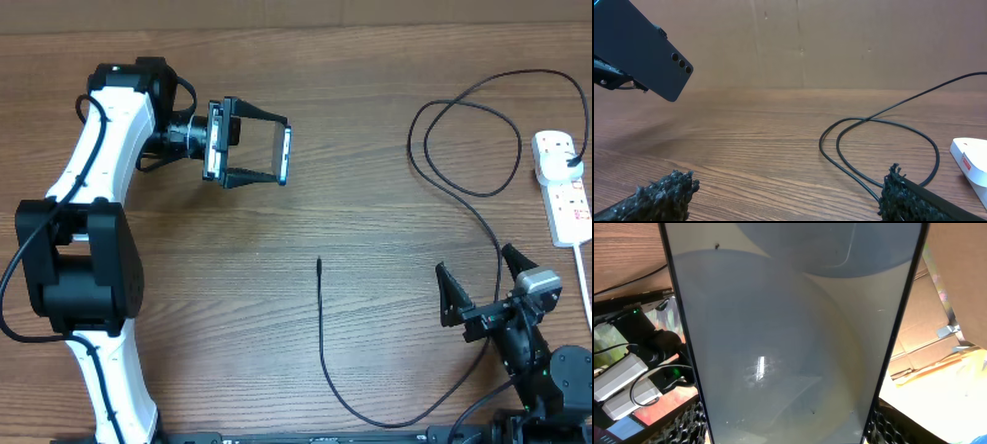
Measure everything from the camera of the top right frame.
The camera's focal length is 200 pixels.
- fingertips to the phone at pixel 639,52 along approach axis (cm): 20.1
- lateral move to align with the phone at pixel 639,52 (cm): 20.2 left
